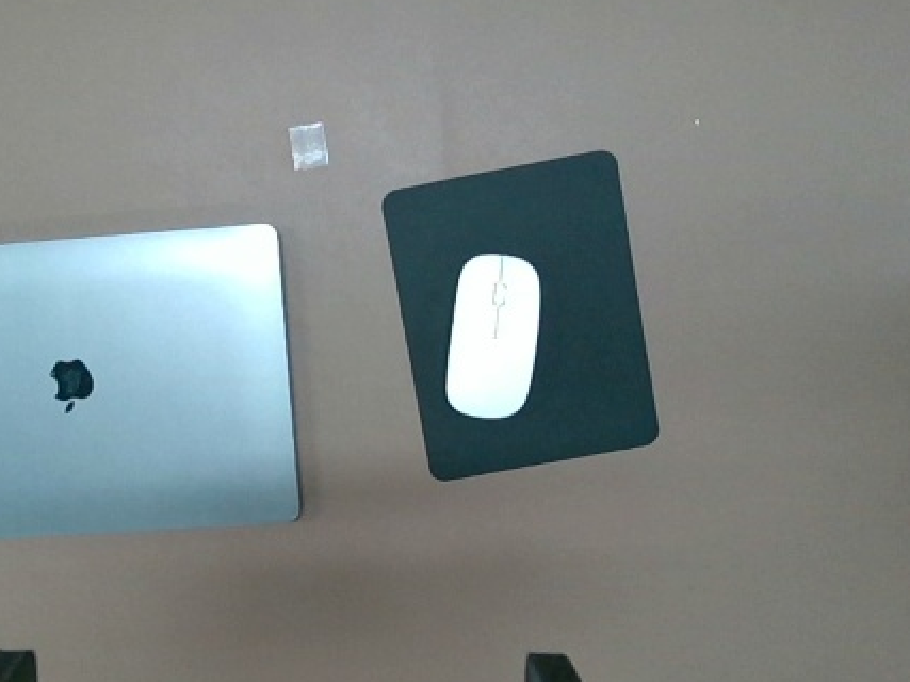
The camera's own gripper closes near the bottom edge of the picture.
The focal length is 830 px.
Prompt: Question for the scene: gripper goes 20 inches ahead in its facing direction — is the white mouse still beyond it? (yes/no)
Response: no

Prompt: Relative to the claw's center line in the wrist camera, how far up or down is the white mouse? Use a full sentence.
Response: The up/down move of the end effector in its own frame that lines it up with the white mouse is 2.2 inches up.

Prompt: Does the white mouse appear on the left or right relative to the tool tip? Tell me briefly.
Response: The white mouse is positioned to the gripper's right.

